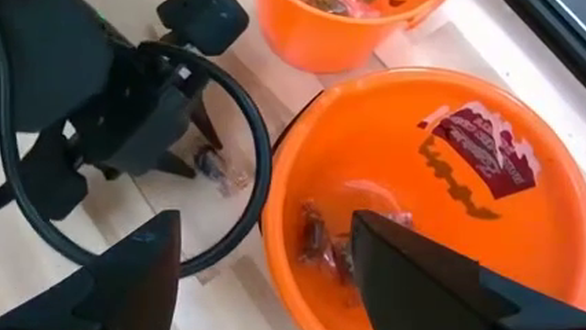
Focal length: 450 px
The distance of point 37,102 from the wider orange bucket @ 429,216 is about 0.280 m.
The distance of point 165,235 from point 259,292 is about 0.274 m.
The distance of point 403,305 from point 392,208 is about 0.282 m.
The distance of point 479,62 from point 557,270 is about 0.214 m.
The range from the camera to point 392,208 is 0.362 m.
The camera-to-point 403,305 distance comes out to 0.085 m.
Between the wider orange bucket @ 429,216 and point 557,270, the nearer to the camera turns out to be point 557,270.
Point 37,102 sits 0.172 m from the camera.
